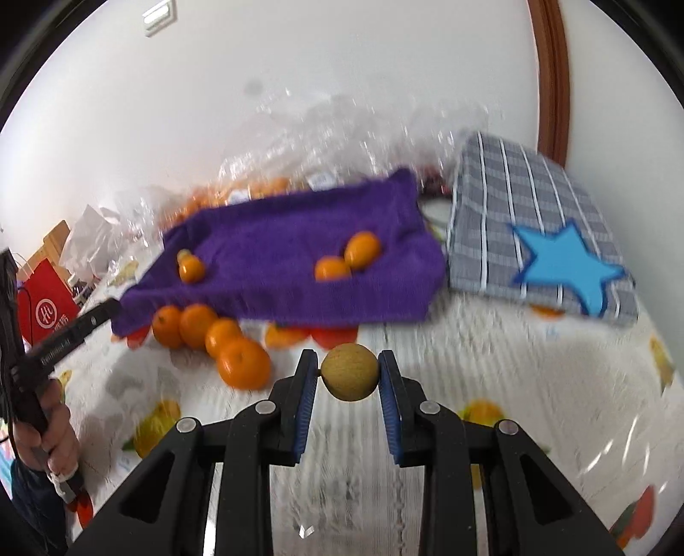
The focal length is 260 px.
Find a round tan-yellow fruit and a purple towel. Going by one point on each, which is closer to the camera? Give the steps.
Round tan-yellow fruit: pixel (350, 373), depth: about 10.4 cm
Purple towel: pixel (260, 252), depth: about 31.7 cm
Comparison: 10.4 < 31.7
Closer to the camera: round tan-yellow fruit
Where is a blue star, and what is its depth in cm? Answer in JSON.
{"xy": [561, 259], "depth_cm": 20.8}
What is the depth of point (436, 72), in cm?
35.3
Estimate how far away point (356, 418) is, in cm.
16.0
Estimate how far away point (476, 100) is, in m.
0.379
